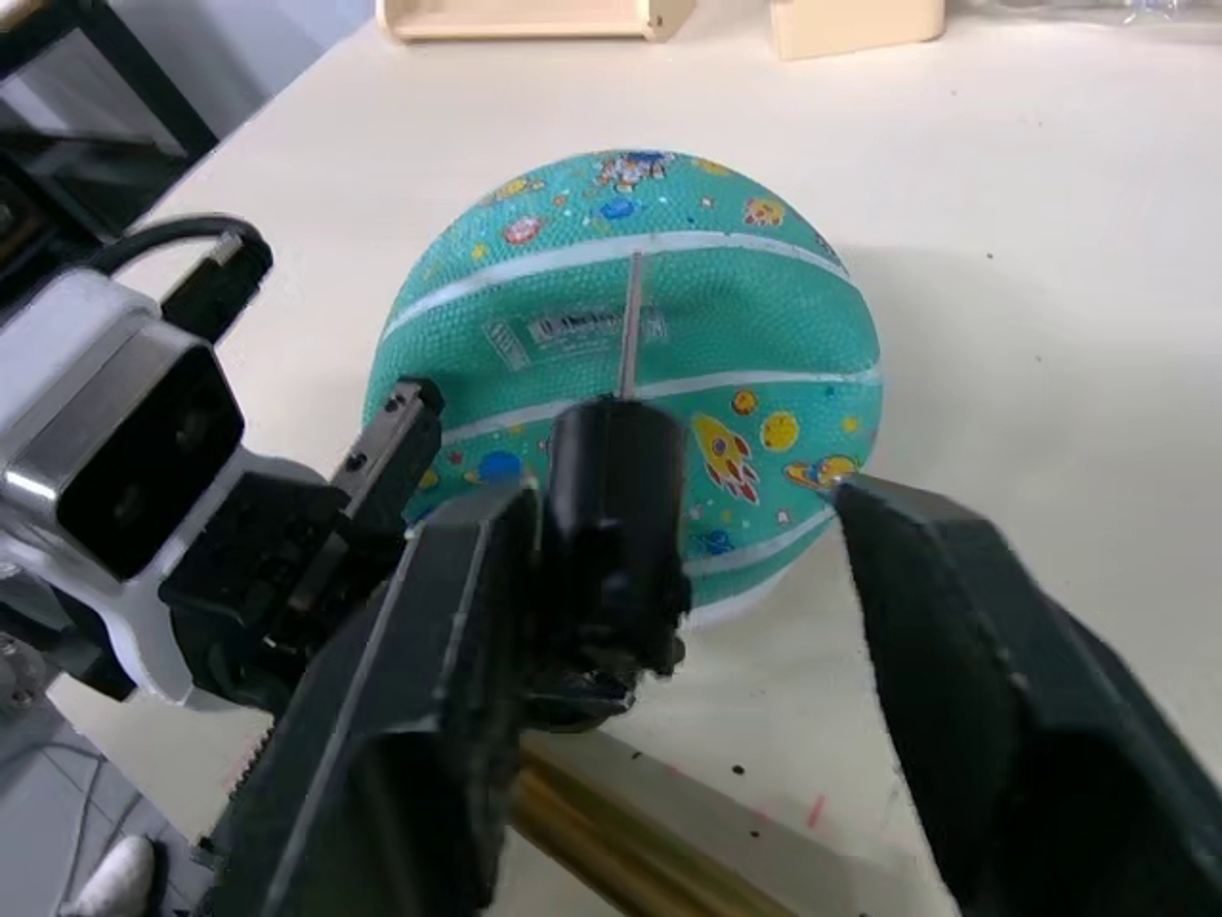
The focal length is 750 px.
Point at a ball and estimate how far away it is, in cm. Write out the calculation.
Location: (757, 352)
Opposite edges: (402, 286), (870, 447)
Apparent size = sqrt((870 - 402)**2 + (447 - 286)**2) = 495 px
Real size ~ 15.9 cm
Distance from the camera = focal length * real size / apparent size = 750 * 15.9 / 495 = 24.1 cm
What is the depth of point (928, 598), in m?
0.07
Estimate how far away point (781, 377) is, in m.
0.22
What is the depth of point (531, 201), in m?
0.23
